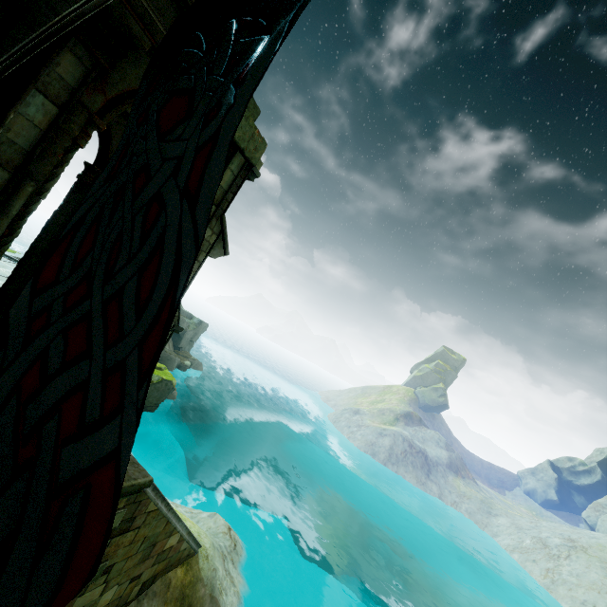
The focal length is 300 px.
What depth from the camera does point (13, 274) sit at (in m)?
8.30

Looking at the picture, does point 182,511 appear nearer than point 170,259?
No

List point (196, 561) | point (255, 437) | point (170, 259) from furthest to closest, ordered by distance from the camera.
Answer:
point (255, 437) → point (196, 561) → point (170, 259)

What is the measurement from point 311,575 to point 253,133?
59.1 feet

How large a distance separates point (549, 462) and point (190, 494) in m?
69.5

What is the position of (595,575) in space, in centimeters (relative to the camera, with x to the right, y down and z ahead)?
(2659, 2477, 2767)

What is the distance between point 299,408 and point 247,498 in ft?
128

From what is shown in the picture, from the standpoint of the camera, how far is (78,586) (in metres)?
1.78

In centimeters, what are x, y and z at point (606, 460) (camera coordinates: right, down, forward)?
(4992, 2586, 5000)

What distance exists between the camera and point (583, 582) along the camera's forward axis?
2727 centimetres

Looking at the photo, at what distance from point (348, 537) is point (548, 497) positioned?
45.1 m

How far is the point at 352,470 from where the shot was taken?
38281mm

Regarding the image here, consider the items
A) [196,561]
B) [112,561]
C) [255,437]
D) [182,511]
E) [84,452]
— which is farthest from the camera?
[255,437]

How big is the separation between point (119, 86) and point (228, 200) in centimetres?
319

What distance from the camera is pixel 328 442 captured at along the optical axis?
43.9m

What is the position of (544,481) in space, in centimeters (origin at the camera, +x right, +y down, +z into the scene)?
(4354, 3208, 5475)

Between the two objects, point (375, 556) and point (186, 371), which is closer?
point (375, 556)

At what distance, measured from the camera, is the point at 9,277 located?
8.29m

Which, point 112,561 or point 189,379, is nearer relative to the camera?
point 112,561

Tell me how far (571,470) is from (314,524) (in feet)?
178

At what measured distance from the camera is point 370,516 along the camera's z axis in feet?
107

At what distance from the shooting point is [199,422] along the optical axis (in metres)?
39.1

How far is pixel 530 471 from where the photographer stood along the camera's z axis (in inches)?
2270
